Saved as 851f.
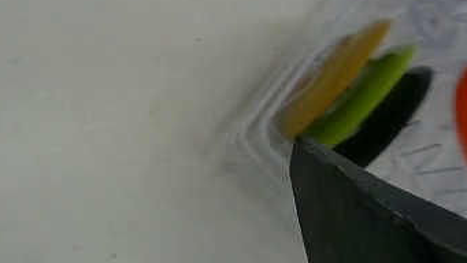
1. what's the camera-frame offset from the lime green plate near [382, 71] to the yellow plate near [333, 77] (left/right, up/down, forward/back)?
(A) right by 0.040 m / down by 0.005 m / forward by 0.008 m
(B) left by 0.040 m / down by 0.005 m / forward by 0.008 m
(B)
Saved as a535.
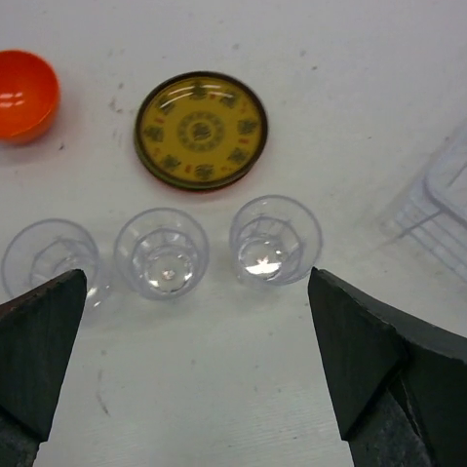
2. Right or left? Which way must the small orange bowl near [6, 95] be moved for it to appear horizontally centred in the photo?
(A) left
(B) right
(B)
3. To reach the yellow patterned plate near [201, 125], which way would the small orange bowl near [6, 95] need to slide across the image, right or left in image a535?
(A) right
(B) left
(A)
